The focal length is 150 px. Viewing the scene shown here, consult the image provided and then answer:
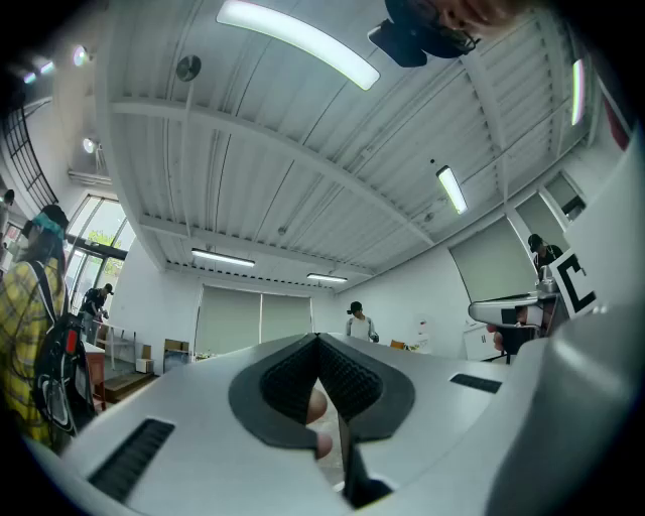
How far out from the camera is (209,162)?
49.33 inches

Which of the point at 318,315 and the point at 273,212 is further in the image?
the point at 318,315

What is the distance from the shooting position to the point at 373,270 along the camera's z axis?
422.5 cm

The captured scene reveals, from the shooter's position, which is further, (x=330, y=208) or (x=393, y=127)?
(x=330, y=208)

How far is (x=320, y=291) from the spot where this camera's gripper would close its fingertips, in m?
5.33

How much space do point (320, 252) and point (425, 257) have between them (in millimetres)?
2499

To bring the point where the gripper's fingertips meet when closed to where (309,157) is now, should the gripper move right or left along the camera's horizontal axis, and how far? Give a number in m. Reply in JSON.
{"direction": "left", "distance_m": 0.089}

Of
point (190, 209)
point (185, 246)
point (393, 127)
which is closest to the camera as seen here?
point (393, 127)

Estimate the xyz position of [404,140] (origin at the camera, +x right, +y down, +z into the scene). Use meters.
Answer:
(0.916, -1.278, 1.247)

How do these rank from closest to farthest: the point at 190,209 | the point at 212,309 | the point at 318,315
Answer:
the point at 190,209
the point at 212,309
the point at 318,315

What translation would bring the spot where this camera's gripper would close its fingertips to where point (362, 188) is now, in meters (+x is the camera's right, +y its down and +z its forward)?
(0.489, -0.868, 1.499)

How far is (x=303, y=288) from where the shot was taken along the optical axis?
16.330ft

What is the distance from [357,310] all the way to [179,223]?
319.2cm

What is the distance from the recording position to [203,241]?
2.12 meters

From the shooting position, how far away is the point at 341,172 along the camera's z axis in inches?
56.96

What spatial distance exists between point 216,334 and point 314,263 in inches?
121.64

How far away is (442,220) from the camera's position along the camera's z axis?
2.47 metres

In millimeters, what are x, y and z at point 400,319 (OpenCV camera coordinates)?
(2044, 1501, 3391)

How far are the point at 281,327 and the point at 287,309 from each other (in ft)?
1.82

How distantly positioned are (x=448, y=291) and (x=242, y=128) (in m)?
4.14

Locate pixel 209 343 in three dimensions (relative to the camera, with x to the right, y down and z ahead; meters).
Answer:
(-2.708, 2.059, 3.003)

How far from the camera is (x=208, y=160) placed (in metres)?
1.23

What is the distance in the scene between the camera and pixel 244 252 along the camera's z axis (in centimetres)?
289.2

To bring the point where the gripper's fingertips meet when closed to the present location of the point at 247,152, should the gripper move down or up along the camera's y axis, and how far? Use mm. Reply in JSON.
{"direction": "up", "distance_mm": 1142}

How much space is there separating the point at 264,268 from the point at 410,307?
3688 mm

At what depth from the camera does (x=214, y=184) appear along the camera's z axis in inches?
59.15
